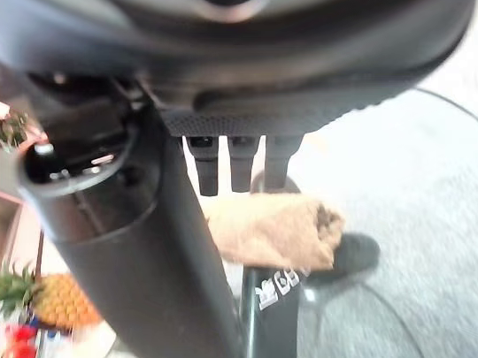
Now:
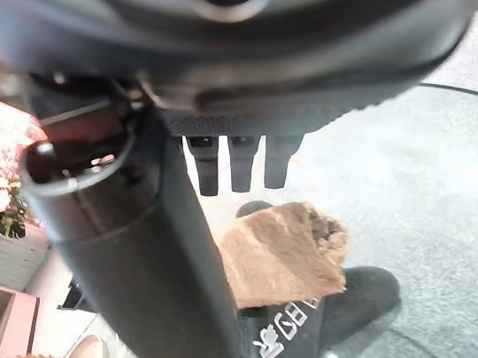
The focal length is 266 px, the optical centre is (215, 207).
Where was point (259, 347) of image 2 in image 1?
[259, 295]
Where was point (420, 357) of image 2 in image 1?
[381, 308]
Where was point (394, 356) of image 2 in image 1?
[360, 304]
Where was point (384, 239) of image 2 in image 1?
[378, 209]
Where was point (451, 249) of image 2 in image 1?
[433, 227]
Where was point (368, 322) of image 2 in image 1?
[346, 275]
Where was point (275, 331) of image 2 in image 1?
[273, 285]
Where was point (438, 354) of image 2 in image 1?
[396, 308]
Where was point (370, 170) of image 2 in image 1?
[383, 139]
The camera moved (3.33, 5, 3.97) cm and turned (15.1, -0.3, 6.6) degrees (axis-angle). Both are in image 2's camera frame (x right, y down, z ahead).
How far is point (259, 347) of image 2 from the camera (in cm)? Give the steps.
Same point in image 1: (259, 295)
Lens distortion: small
Corrected for the turn = (259, 295) rotated by (-15.1, 0.3, -6.6) degrees = (282, 375)
Disparity in y = 375 - 347 = 28 px
Pixels from centre = 375 - 207 = 168 px
Depth = (focal length * move down - pixels from centre * move ahead) / disparity = (266 * 5 - 168 * 3.97) / 28 = (1330 - 666.96) / 28 = 663.04 / 28 = 23.7 cm
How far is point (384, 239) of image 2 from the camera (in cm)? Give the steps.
Same point in image 1: (378, 209)
Lens distortion: small
Corrected for the turn = (378, 209) rotated by (-15.1, 0.3, -6.6) degrees = (388, 261)
Disparity in y = 261 - 239 = 22 px
Pixels from centre = 261 - 207 = 54 px
Depth = (focal length * move down - pixels from centre * move ahead) / disparity = (266 * 5 - 54 * 3.97) / 22 = (1330 - 214.38) / 22 = 1115.62 / 22 = 50.7 cm
